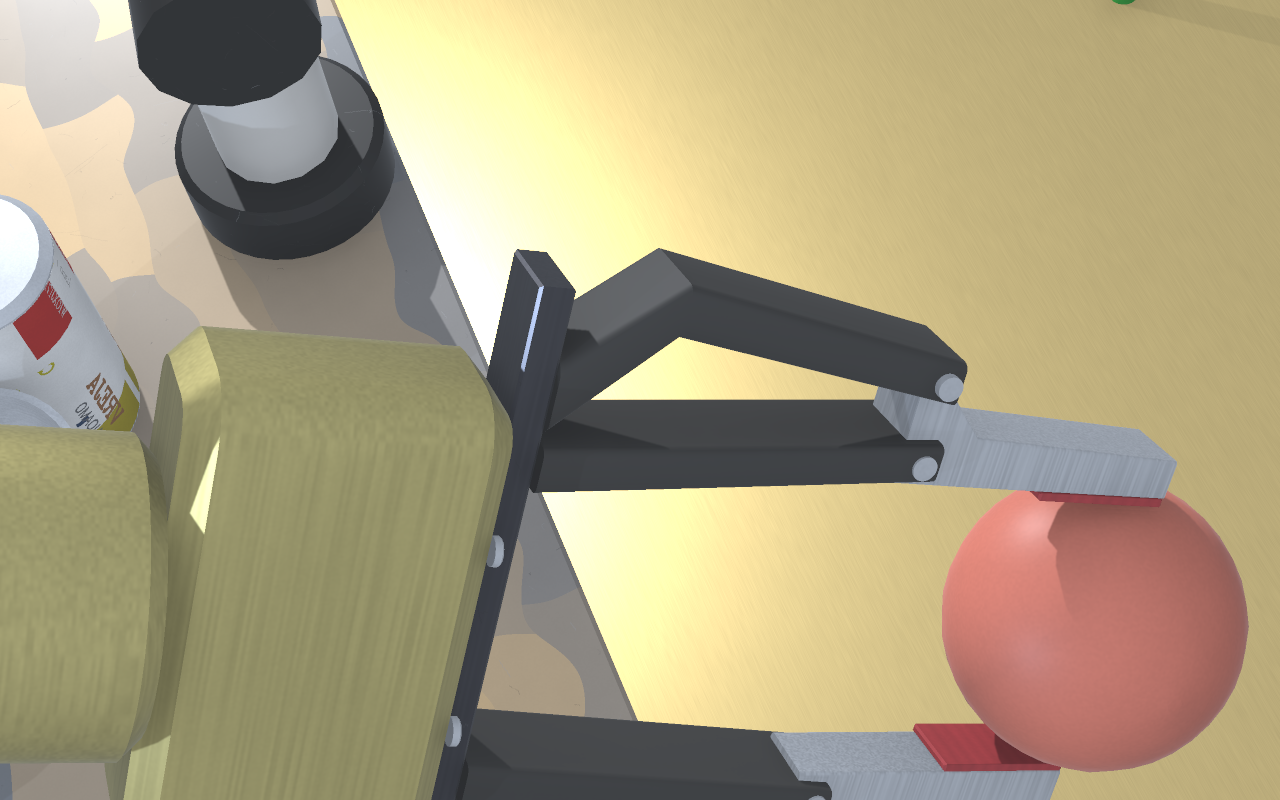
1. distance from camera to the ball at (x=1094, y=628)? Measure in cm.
35.1 cm
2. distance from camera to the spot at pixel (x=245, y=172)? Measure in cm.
85.6 cm
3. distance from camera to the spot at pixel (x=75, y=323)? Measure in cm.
77.2 cm
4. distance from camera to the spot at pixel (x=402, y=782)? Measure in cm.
32.1 cm
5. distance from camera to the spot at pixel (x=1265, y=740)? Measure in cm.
152.2 cm
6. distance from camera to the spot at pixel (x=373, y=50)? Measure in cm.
190.3 cm
